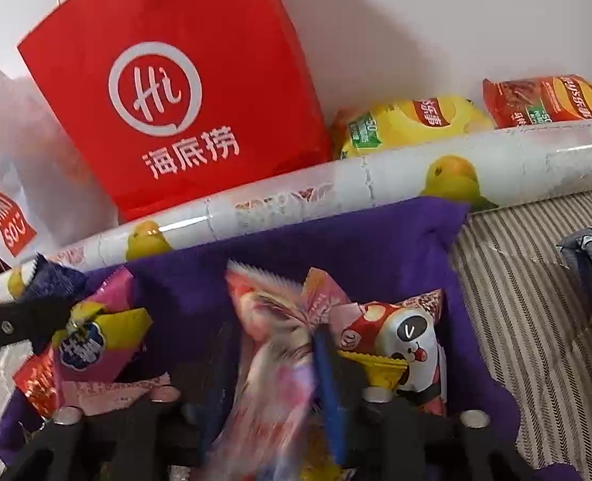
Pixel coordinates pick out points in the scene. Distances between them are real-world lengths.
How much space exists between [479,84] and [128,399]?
451mm

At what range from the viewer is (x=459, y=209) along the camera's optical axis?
18.7cm

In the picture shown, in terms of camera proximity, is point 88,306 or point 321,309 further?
point 88,306

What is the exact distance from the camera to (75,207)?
0.996 ft

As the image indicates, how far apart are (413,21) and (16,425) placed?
53.2 centimetres

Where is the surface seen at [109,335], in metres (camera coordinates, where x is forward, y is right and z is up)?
(0.192, -0.128, -0.066)

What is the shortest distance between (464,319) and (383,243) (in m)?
0.082

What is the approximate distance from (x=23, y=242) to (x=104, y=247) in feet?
0.521

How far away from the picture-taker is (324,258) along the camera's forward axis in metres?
0.230

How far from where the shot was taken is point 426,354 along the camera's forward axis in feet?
0.423

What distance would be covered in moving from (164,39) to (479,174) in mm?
249

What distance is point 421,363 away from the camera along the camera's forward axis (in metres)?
0.128

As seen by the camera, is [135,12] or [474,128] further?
[474,128]

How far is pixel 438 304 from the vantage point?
153 millimetres

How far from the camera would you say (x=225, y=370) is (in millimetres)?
91

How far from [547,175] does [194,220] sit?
28.6 cm

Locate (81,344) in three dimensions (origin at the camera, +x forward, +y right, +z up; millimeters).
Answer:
(180, -146, -71)

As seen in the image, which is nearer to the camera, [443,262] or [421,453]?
[421,453]

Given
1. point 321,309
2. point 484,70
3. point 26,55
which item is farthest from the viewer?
point 484,70

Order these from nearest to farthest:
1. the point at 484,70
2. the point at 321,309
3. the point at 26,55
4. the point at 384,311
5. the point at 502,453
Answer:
the point at 502,453
the point at 384,311
the point at 321,309
the point at 26,55
the point at 484,70

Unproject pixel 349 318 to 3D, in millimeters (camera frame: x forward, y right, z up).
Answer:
(145, 25, -36)

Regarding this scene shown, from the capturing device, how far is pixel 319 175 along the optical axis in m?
0.231

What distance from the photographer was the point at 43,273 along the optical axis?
14.0cm
